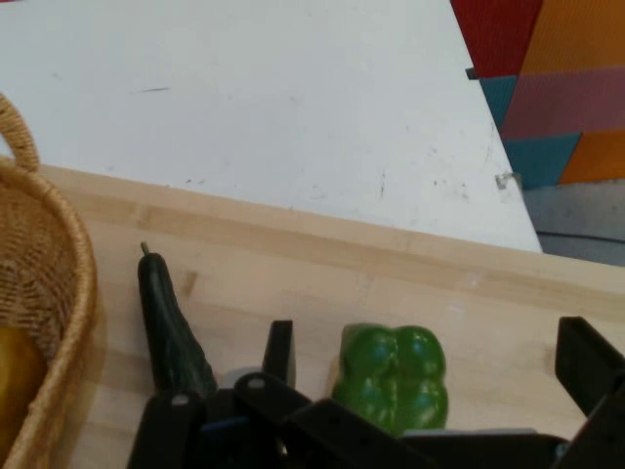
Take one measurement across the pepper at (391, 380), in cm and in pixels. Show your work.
Actual size ≈ 5.4 cm
Edges: (336, 380), (443, 380)
Size in pixels = 443 - 336 = 107 px
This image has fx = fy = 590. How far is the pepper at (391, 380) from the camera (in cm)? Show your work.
Depth = focal length · actual size / size in pixels = 590 · 5.4 / 107 = 29.8 cm
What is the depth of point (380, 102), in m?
0.53
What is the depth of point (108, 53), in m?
0.59
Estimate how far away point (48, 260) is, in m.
0.42
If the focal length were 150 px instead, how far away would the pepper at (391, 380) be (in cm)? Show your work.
Depth = focal length · actual size / size in pixels = 150 · 5.4 / 107 = 7.6 cm
